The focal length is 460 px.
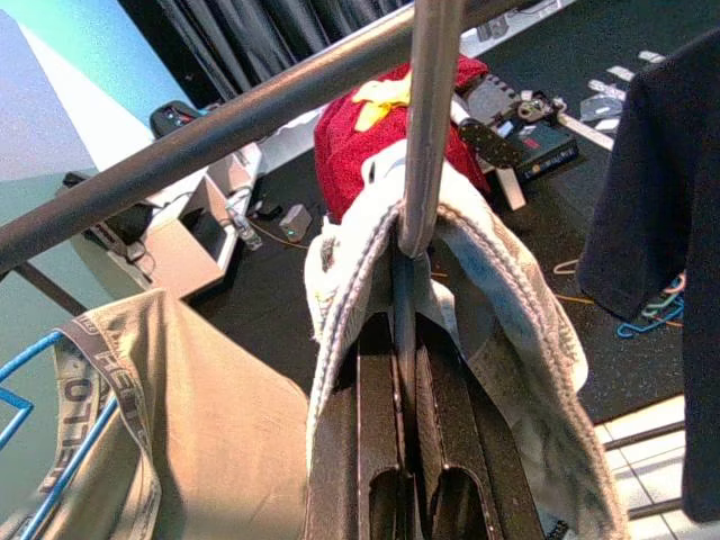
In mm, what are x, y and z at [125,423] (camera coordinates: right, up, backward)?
(-174, -118, -336)

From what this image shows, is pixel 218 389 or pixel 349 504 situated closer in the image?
pixel 349 504

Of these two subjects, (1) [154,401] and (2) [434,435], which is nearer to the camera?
(2) [434,435]

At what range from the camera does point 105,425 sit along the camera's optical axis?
33.8 cm

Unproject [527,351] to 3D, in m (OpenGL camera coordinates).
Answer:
(0.033, -0.017, -0.091)

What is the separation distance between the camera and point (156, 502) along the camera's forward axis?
330 mm

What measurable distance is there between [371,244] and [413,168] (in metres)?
0.016

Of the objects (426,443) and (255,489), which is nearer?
(426,443)

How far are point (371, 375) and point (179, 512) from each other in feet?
1.125

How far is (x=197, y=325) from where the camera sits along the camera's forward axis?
1.548 feet

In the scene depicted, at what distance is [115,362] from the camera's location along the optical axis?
0.359 m

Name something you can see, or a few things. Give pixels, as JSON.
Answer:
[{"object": "thin silver wire hanger", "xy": [426, 125]}]

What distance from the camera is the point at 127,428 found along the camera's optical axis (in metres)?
0.336

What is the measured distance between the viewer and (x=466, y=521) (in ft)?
0.210

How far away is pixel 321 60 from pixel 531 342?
0.473 feet

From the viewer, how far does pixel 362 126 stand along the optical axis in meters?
1.444

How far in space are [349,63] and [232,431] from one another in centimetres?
33.5

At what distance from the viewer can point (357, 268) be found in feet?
0.269
